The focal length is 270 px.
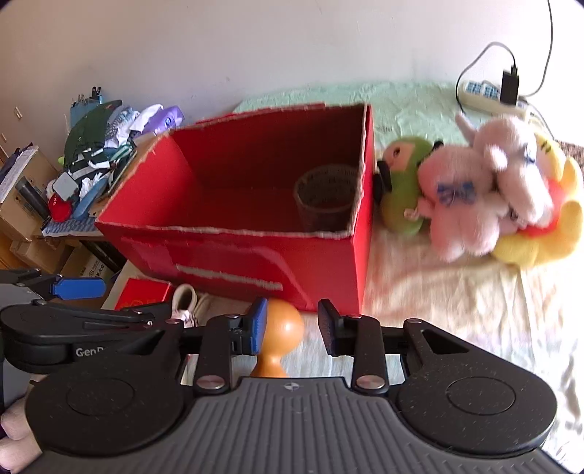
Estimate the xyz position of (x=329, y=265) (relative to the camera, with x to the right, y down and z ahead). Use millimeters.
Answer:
(22, 17, 164)

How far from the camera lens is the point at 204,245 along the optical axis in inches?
7.36

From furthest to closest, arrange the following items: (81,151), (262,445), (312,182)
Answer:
(81,151)
(312,182)
(262,445)

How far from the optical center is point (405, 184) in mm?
223

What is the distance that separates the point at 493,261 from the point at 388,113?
1.027ft

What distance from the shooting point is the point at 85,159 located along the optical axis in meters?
0.557

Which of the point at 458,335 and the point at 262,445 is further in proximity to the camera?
the point at 458,335

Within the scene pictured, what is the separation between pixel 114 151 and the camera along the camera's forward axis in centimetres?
59.8

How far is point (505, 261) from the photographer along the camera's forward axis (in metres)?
0.197

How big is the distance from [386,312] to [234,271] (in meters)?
0.131

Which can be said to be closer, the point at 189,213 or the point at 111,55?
the point at 189,213

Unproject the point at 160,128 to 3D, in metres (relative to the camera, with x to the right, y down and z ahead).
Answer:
(-0.341, -0.284, 0.608)

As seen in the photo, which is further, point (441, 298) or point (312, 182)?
point (312, 182)

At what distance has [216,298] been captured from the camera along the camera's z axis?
0.866 feet

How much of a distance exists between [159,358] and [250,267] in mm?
130

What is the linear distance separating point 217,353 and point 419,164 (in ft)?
0.753

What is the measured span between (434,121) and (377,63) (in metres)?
0.215

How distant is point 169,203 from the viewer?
1.163 ft

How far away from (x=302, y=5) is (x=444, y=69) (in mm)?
322

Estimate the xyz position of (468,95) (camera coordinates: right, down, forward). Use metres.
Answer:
(0.321, -0.258, 0.367)

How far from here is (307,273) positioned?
178 millimetres

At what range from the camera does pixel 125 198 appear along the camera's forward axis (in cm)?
28.9

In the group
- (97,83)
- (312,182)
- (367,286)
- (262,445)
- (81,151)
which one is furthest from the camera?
(97,83)
